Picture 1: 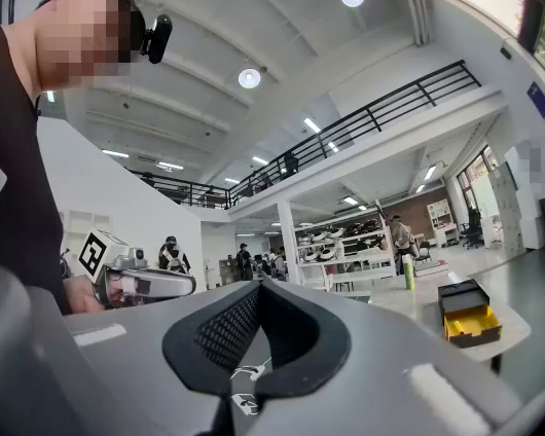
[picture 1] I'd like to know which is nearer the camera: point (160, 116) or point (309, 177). point (309, 177)
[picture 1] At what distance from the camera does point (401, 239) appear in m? 3.17
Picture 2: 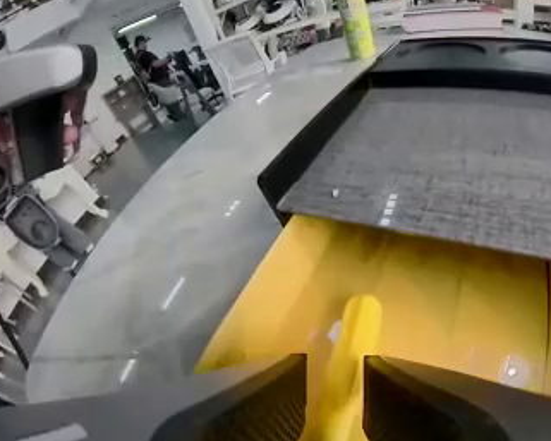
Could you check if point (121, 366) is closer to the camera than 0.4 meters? Yes
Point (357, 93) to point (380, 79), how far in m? 0.03
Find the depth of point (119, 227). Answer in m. 0.37
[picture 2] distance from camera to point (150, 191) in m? 0.41
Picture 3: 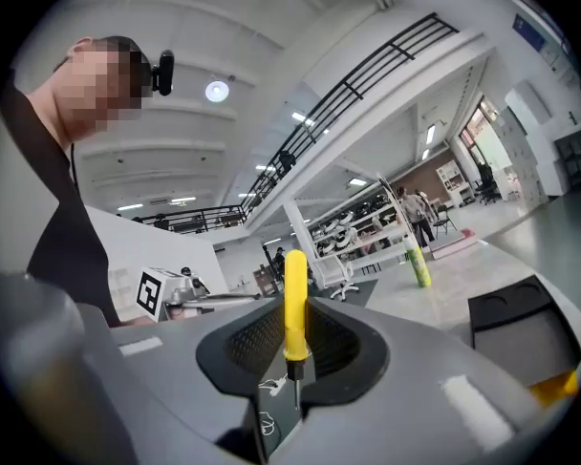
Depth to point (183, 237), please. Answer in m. 2.68
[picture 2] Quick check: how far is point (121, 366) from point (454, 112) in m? 0.31
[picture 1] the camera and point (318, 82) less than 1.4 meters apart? No
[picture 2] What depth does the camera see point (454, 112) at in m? 0.13
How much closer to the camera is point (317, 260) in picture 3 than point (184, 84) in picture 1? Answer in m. 0.99
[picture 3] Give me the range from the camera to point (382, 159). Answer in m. 3.84
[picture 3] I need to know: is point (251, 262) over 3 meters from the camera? Yes
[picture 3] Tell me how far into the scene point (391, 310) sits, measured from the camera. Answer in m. 0.48
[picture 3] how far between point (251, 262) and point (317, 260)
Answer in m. 4.30
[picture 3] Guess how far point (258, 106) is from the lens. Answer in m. 3.57
